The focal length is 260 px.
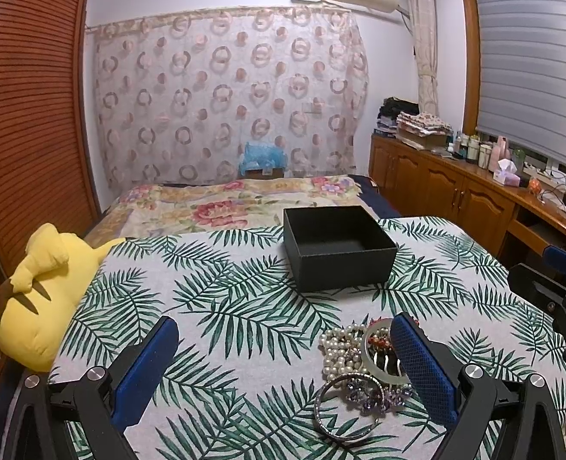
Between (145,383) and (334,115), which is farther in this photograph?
(334,115)

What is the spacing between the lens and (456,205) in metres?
1.31

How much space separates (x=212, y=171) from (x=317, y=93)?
109.7 cm

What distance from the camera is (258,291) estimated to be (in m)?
0.33

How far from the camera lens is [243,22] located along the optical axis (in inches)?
63.09

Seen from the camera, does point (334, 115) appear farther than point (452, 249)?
Yes

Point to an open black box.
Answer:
(339,247)

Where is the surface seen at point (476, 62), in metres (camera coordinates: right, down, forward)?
(1.421, -1.270, 1.258)

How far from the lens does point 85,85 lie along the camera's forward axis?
1.51 meters

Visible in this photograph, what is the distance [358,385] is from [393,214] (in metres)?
1.15

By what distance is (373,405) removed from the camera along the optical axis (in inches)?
7.19

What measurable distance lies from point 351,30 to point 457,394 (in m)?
2.49

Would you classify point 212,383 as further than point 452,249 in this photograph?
No

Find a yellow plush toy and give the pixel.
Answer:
(42, 294)

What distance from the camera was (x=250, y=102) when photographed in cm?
194.3

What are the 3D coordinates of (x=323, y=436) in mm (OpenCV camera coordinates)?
(33, 168, 166)

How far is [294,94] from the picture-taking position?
196.1 cm

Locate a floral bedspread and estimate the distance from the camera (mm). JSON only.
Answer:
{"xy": [243, 204], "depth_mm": 1289}

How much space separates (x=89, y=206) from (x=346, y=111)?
2013 mm

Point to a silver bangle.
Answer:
[346, 408]

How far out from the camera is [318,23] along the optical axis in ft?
5.53
